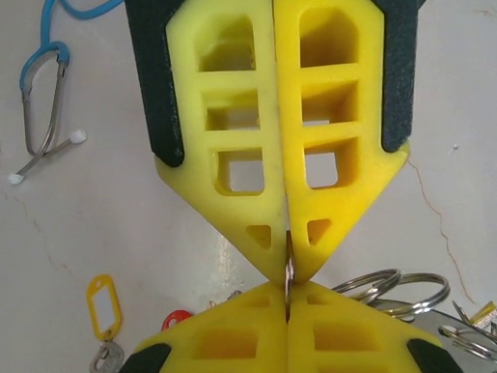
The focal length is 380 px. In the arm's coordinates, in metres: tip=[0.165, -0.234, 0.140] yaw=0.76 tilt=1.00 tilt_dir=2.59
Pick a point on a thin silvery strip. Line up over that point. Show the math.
Thin silvery strip: pixel (288, 269)
Where the gripper would land: (289, 302)
Gap right in the picture: about 0.006 m
Gap up in the picture: about 0.004 m
Picture right, in the arm's axes = (cos(yaw), sin(yaw)) = (cos(0.76), sin(0.76)) = (0.725, 0.689)
Picture up, in the arm's axes = (-sin(yaw), cos(yaw)) = (-0.689, 0.725)
Move = gap right * picture right + gap up * picture up = 0.006 * (0.725, 0.689) + 0.004 * (-0.689, 0.725) = (0.002, 0.007) m
Target = tip + move = (0.165, -0.234) + (0.002, 0.007) = (0.167, -0.227) m
Length of the move = sqrt(0.002^2 + 0.007^2) = 0.007 m
Lined up to begin with (within 0.02 m)? 0.007 < 0.02, so yes
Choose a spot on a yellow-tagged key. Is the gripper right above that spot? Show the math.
Yellow-tagged key: pixel (103, 322)
Where the gripper would land: (289, 302)
Gap right in the picture: about -0.184 m
Gap up in the picture: about 0.013 m (measured parallel to the ground, though from here the point appears below the landing spot)
Picture right, in the arm's axes = (cos(yaw), sin(yaw)) = (cos(0.76), sin(0.76)) = (0.725, 0.689)
Picture up, in the arm's axes = (-sin(yaw), cos(yaw)) = (-0.689, 0.725)
Move = gap right * picture right + gap up * picture up = -0.184 * (0.725, 0.689) + 0.013 * (-0.689, 0.725) = (-0.142, -0.117) m
Target = tip + move = (0.165, -0.234) + (-0.142, -0.117) = (0.023, -0.351) m
Length of the move = sqrt((-0.142)^2 + (-0.117)^2) = 0.184 m
Lined up (within 0.02 m)? 0.184 >= 0.02, so no
